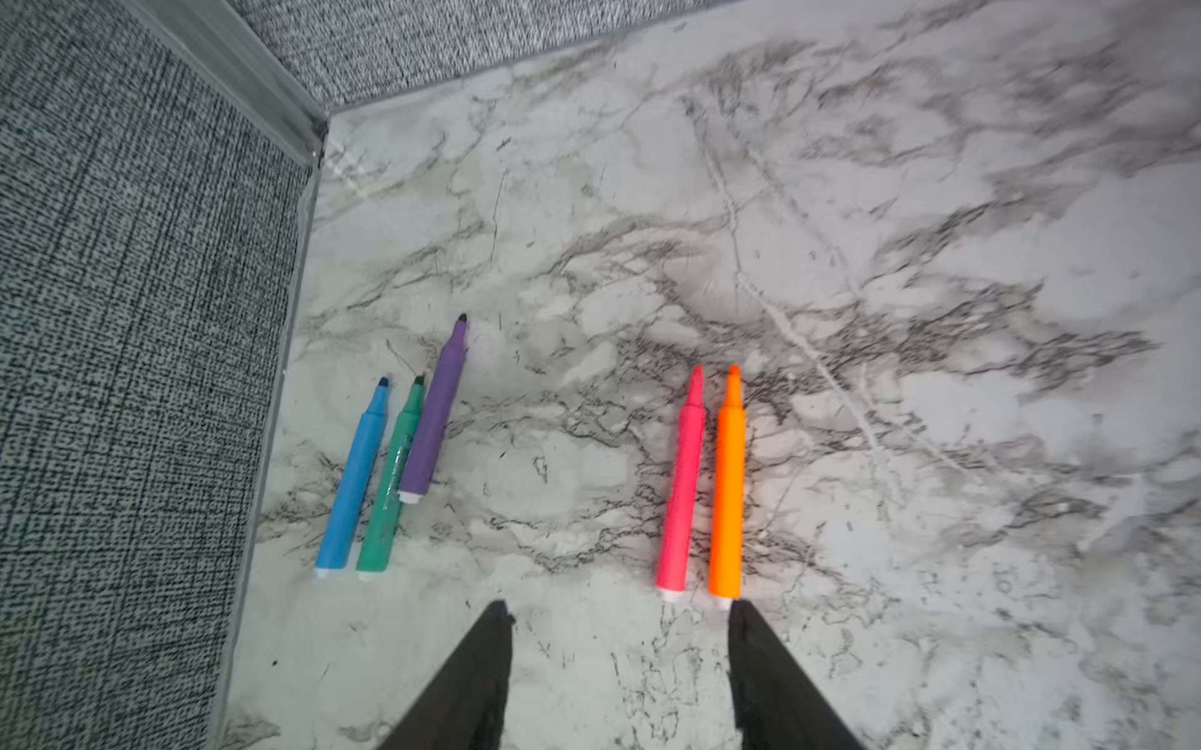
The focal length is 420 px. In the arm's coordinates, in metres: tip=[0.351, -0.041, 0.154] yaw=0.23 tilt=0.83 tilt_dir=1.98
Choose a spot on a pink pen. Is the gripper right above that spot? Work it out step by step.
Pink pen: pixel (677, 524)
Where the gripper would land: (663, 577)
Gap right in the image ≈ 0.008 m
Gap up in the image ≈ 0.024 m
Image right, in the arm's axes = (cos(yaw), sin(yaw)) = (cos(0.23), sin(0.23)) = (0.974, 0.228)
Image up, in the arm's axes = (-sin(yaw), cos(yaw)) = (-0.228, 0.974)
Move = gap right × image right + gap up × image up = 0.008 × (0.974, 0.228) + 0.024 × (-0.228, 0.974) = (0.002, 0.025) m
Goal = tip + move = (0.351, -0.041) + (0.002, 0.025) = (0.353, -0.016) m
Distance to move = √(0.002² + 0.025²) = 0.025 m
Lined up (within 0.02 m)? 0.025 ≥ 0.02, so no
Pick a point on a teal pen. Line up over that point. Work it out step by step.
Teal pen: pixel (381, 529)
Where the gripper would land: (663, 577)
Gap right in the image ≈ -0.174 m
Gap up in the image ≈ 0.023 m
Image right, in the arm's axes = (cos(yaw), sin(yaw)) = (cos(0.23), sin(0.23)) = (0.974, 0.228)
Image up, in the arm's axes = (-sin(yaw), cos(yaw)) = (-0.228, 0.974)
Move = gap right × image right + gap up × image up = -0.174 × (0.974, 0.228) + 0.023 × (-0.228, 0.974) = (-0.175, -0.017) m
Goal = tip + move = (0.351, -0.041) + (-0.175, -0.017) = (0.176, -0.058) m
Distance to move = √((-0.175)² + (-0.017)²) = 0.176 m
Lined up before moving (within 0.02 m)? 0.176 ≥ 0.02, so no
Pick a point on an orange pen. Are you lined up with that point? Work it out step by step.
Orange pen: pixel (732, 417)
Where the gripper would land: (663, 577)
Gap right in the image ≈ 0.042 m
Gap up in the image ≈ 0.077 m
Image right, in the arm's axes = (cos(yaw), sin(yaw)) = (cos(0.23), sin(0.23)) = (0.974, 0.228)
Image up, in the arm's axes = (-sin(yaw), cos(yaw)) = (-0.228, 0.974)
Move = gap right × image right + gap up × image up = 0.042 × (0.974, 0.228) + 0.077 × (-0.228, 0.974) = (0.023, 0.085) m
Goal = tip + move = (0.351, -0.041) + (0.023, 0.085) = (0.374, 0.044) m
Distance to move = √(0.023² + 0.085²) = 0.088 m
Lined up (within 0.02 m)? 0.088 ≥ 0.02, so no
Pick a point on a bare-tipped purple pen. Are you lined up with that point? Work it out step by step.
Bare-tipped purple pen: pixel (440, 397)
Where the gripper would land: (663, 577)
Gap right in the image ≈ -0.143 m
Gap up in the image ≈ 0.100 m
Image right, in the arm's axes = (cos(yaw), sin(yaw)) = (cos(0.23), sin(0.23)) = (0.974, 0.228)
Image up, in the arm's axes = (-sin(yaw), cos(yaw)) = (-0.228, 0.974)
Move = gap right × image right + gap up × image up = -0.143 × (0.974, 0.228) + 0.100 × (-0.228, 0.974) = (-0.162, 0.065) m
Goal = tip + move = (0.351, -0.041) + (-0.162, 0.065) = (0.189, 0.024) m
Distance to move = √((-0.162)² + 0.065²) = 0.175 m
Lined up (within 0.02 m)? 0.175 ≥ 0.02, so no
